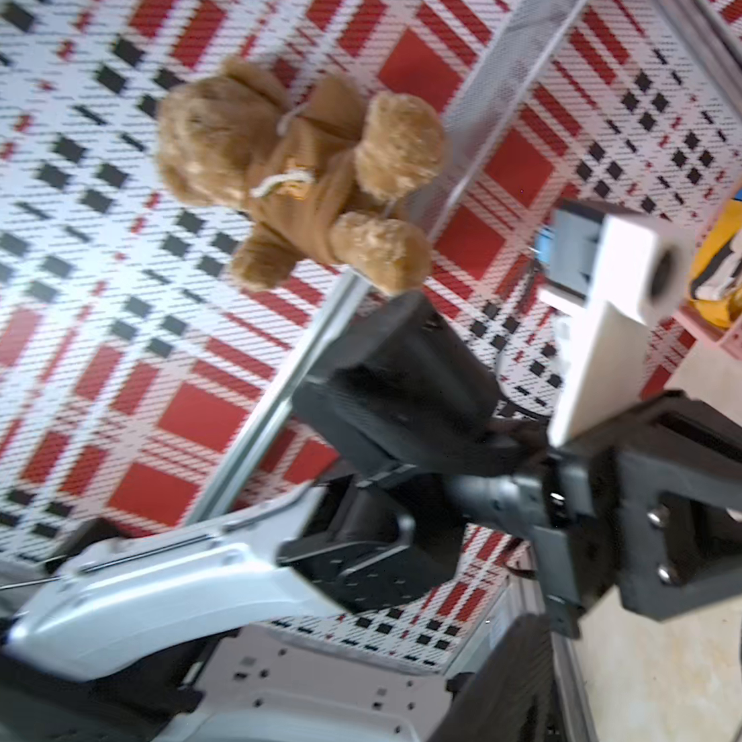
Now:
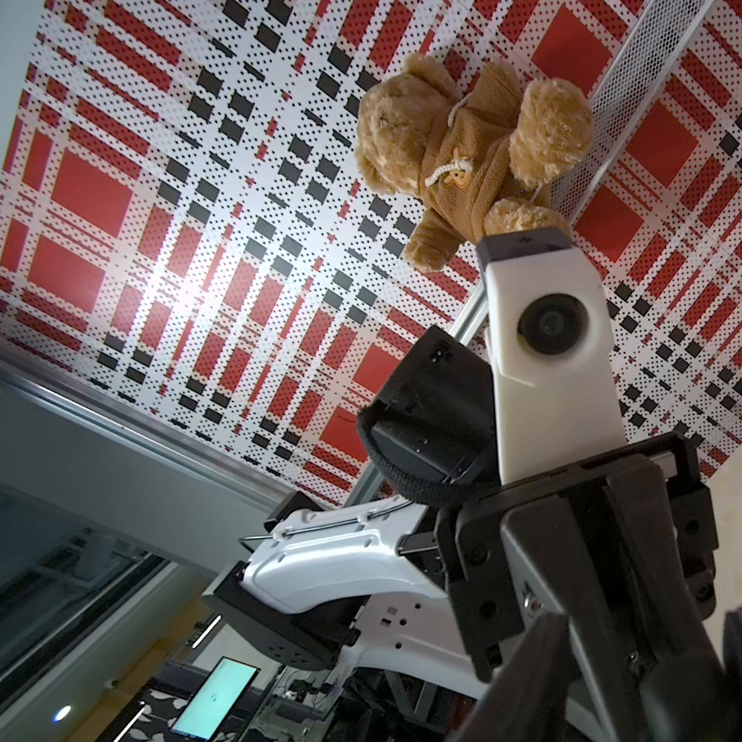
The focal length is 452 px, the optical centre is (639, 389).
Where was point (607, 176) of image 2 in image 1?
[465, 196]
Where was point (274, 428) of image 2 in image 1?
[29, 500]
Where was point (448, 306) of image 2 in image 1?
[286, 332]
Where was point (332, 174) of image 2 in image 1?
[119, 183]
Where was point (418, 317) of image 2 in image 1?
[246, 346]
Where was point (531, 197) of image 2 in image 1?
[383, 211]
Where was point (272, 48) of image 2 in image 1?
[24, 29]
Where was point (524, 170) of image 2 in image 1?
[374, 183]
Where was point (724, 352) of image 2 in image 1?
hidden
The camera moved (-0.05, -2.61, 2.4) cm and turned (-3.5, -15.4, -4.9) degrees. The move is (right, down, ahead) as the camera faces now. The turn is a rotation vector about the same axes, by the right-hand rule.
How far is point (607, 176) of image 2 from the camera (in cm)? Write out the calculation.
Same point in image 1: (465, 196)
Lens distortion: small, but non-square pixels can throw off triangulation
Estimated depth ≈ 58.3 cm
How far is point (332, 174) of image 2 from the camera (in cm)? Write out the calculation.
Same point in image 1: (119, 183)
Lens distortion: small, but non-square pixels can throw off triangulation
Estimated depth ≈ 55.4 cm
